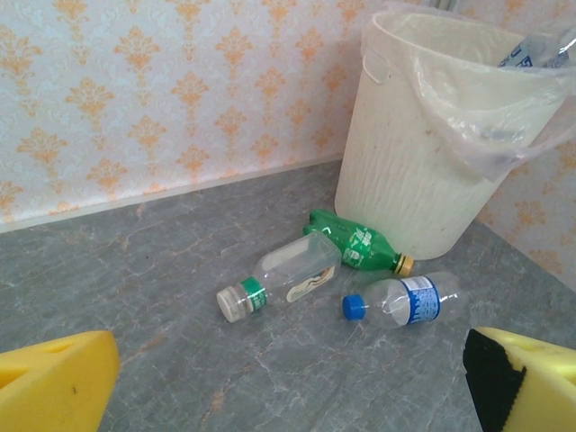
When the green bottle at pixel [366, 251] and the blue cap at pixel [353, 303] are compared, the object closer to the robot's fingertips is the blue cap.
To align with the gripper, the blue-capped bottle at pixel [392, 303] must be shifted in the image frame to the left.
